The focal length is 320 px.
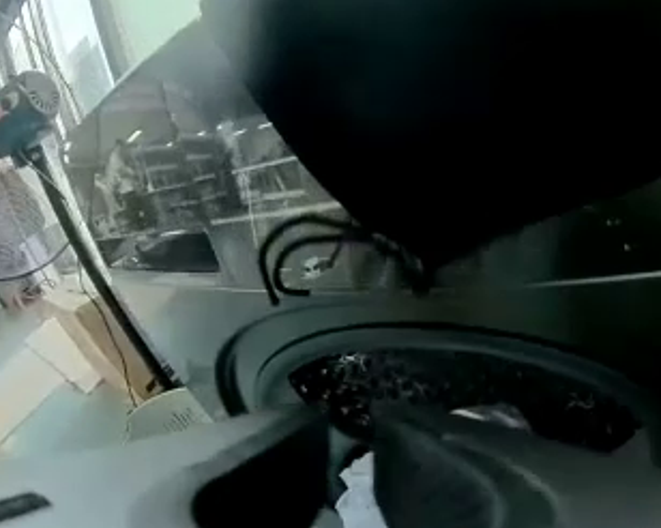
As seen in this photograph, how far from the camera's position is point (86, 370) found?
1400mm

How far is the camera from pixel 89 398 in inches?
47.82

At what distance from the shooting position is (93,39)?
135.3cm

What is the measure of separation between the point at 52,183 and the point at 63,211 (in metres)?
0.08

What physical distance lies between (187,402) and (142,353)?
0.950 ft

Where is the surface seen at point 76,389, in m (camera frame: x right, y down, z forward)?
(-1.216, 0.611, 1.286)

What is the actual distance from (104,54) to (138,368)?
5.408 ft

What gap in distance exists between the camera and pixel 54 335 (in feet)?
5.65

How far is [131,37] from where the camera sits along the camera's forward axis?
1283mm

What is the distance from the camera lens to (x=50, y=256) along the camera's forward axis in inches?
108.77

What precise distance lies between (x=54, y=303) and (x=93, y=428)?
50.3cm

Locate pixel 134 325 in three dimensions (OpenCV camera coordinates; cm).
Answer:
(-58.0, 18.5, 87.5)

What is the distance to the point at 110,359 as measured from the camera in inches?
39.18

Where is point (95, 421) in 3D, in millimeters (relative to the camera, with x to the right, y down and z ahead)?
(-941, 639, 1079)

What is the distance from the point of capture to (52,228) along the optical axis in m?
2.68

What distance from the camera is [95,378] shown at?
1323 mm
